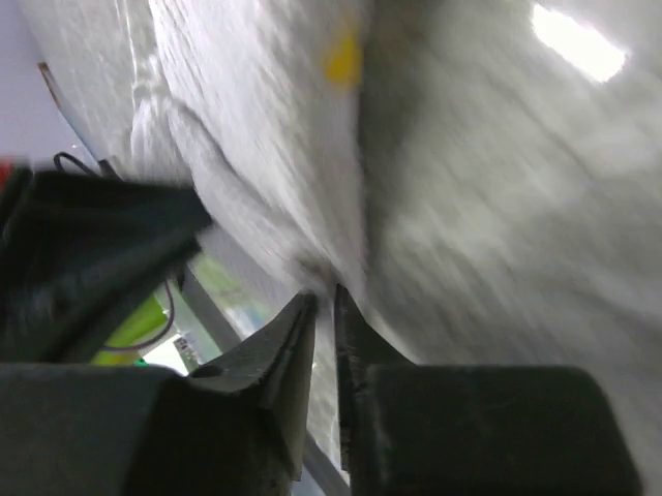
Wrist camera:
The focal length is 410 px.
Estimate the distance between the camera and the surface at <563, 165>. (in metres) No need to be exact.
~0.08 m
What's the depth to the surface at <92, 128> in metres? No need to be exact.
~0.50 m
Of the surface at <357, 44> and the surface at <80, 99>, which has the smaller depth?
the surface at <357, 44>
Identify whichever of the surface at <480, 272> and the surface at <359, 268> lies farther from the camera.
the surface at <359, 268>
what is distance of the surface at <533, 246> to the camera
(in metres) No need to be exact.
~0.09 m
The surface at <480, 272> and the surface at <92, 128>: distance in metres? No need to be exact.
~0.54 m
